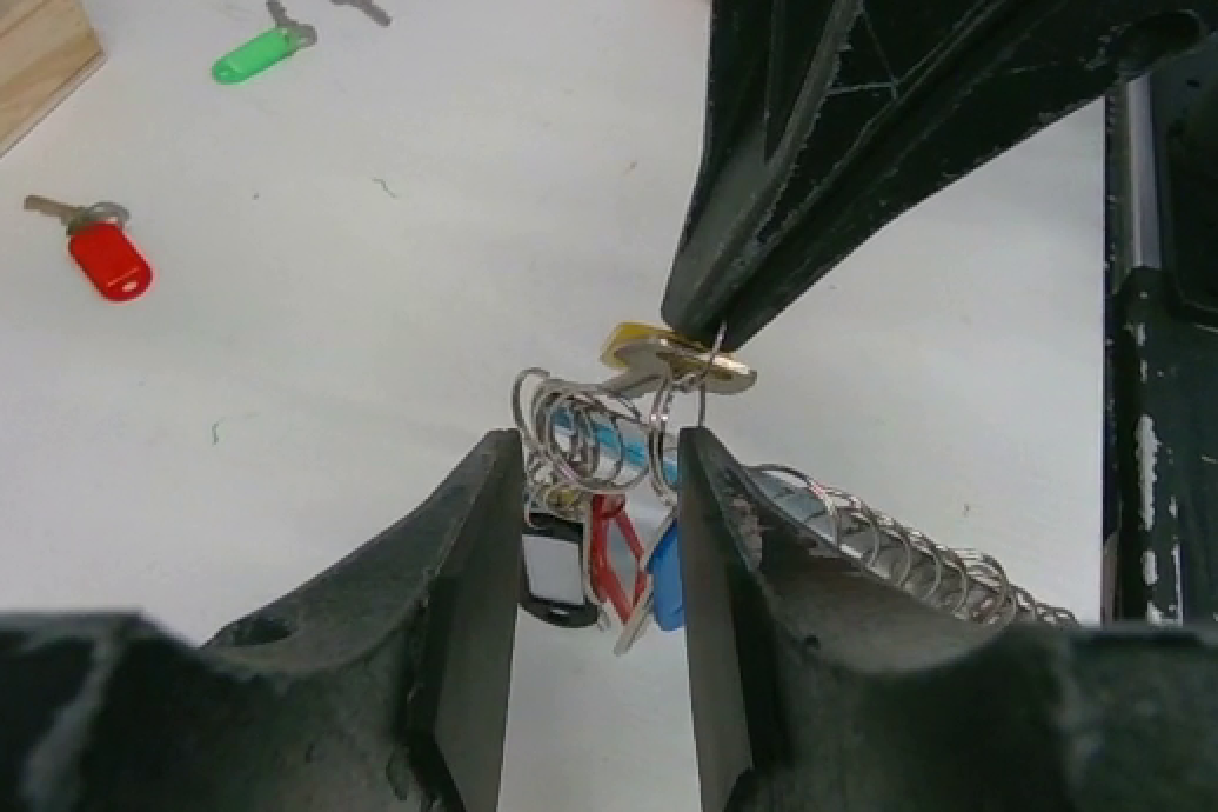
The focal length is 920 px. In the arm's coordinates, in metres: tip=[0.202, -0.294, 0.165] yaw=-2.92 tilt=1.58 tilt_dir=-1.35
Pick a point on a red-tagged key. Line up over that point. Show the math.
Red-tagged key: pixel (114, 264)
Spot straight below the gripper: (628, 733)
Offset right in the image ~ -0.210 m
Offset up in the image ~ 0.184 m
Image right, in the arm's axes = (cos(yaw), sin(yaw)) = (cos(-2.92), sin(-2.92)) = (-0.976, -0.220)
Image up, in the arm's axes = (-sin(yaw), cos(yaw)) = (0.220, -0.976)
Move = offset right * image right + offset up * image up = -0.210 * (-0.976, -0.220) + 0.184 * (0.220, -0.976) = (0.245, -0.133) m
New position = tip + move = (0.202, -0.294) + (0.245, -0.133) = (0.447, -0.427) m
Distance to move = sqrt(0.245**2 + (-0.133)**2) = 0.279 m
Lined up before moving (within 0.02 m)? 0.279 >= 0.02, so no
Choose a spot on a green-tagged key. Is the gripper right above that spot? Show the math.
Green-tagged key: pixel (285, 36)
Spot straight below the gripper: (628, 733)
Offset right in the image ~ -0.174 m
Offset up in the image ~ 0.347 m
Image right, in the arm's axes = (cos(yaw), sin(yaw)) = (cos(-2.92), sin(-2.92)) = (-0.976, -0.220)
Image up, in the arm's axes = (-sin(yaw), cos(yaw)) = (0.220, -0.976)
Move = offset right * image right + offset up * image up = -0.174 * (-0.976, -0.220) + 0.347 * (0.220, -0.976) = (0.246, -0.300) m
New position = tip + move = (0.202, -0.294) + (0.246, -0.300) = (0.448, -0.594) m
Distance to move = sqrt(0.246**2 + (-0.300)**2) = 0.388 m
Lined up (within 0.02 m)? 0.388 >= 0.02, so no
